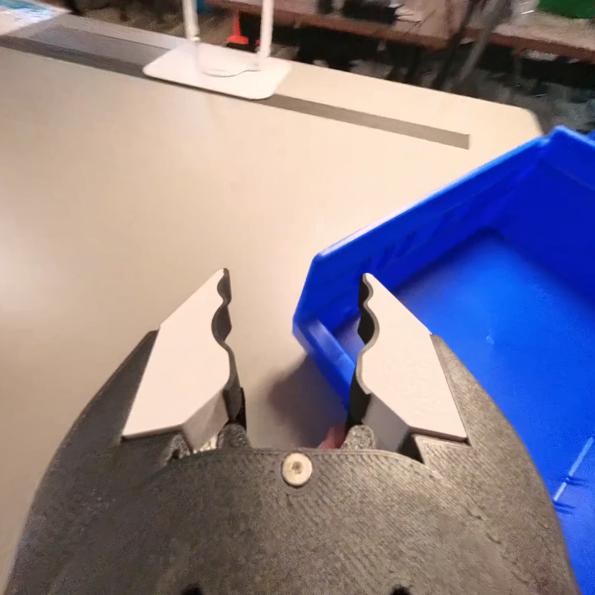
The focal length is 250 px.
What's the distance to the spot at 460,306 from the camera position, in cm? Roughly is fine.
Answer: 24 centimeters.
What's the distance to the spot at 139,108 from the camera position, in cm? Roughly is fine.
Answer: 38 centimeters.
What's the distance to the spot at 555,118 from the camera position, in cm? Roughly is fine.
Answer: 240 centimeters.
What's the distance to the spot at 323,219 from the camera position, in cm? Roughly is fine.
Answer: 29 centimeters.
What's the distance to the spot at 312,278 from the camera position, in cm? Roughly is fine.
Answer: 14 centimeters.
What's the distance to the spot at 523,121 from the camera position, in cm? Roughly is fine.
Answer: 45 centimeters.
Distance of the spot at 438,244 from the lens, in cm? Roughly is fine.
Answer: 24 centimeters.
